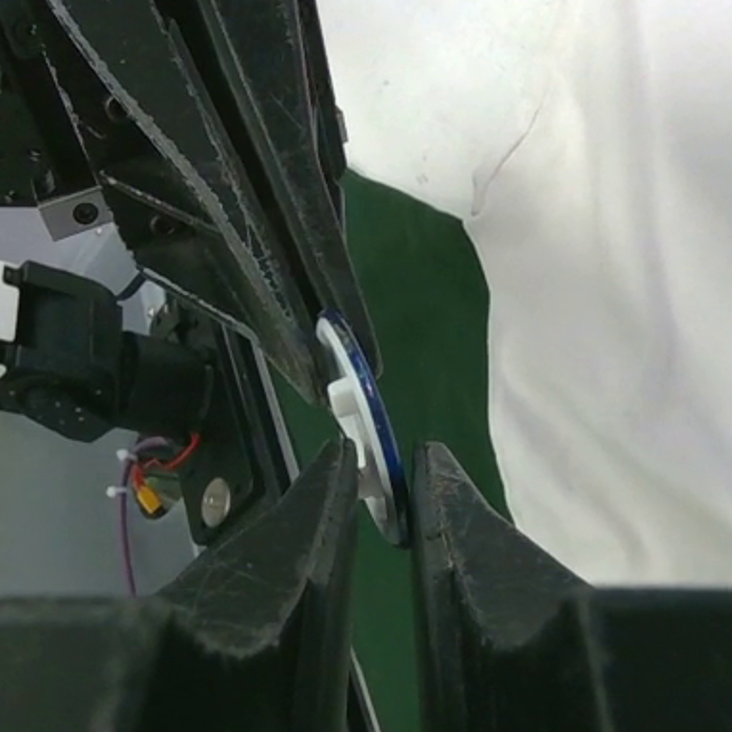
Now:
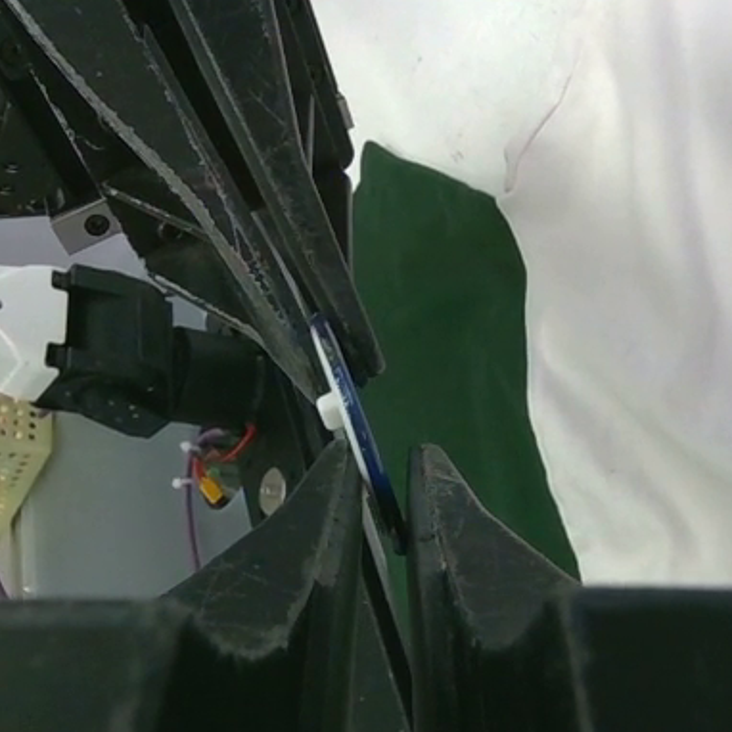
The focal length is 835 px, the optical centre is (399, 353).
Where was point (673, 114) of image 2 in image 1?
[638, 151]
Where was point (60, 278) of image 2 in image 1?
[12, 274]
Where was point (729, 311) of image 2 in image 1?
[686, 339]
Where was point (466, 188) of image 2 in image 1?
[432, 210]
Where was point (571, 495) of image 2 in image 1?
[529, 510]
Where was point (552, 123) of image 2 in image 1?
[520, 152]
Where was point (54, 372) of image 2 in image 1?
[1, 370]
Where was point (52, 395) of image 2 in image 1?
out of view
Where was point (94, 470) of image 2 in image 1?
[18, 477]
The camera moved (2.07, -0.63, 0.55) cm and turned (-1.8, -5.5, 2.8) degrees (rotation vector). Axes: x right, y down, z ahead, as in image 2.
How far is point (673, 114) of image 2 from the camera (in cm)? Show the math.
In image 1: (638, 151)
Lens distortion: small
Without the rotation = (638, 151) rotated by (1.8, 5.5, -2.8) degrees = (719, 102)
Disparity in x = 719 - 673 = 46 px
Pixels from centre = 719 - 399 = 320 px
Depth = (focal length * move right - pixels from centre * move ahead) / disparity = (835 * 2.07 - 320 * 0.55) / 46 = (1728.45 - 176) / 46 = 1552.45 / 46 = 33.7 cm
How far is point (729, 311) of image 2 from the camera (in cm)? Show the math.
In image 1: (686, 339)
Lens distortion: small
Without the rotation = (686, 339) rotated by (1.8, 5.5, -2.8) degrees = (778, 295)
Disparity in x = 778 - 729 = 49 px
Pixels from centre = 778 - 399 = 379 px
Depth = (focal length * move right - pixels from centre * move ahead) / disparity = (835 * 2.07 - 379 * 0.55) / 49 = (1728.45 - 208.45) / 49 = 1520 / 49 = 31.0 cm
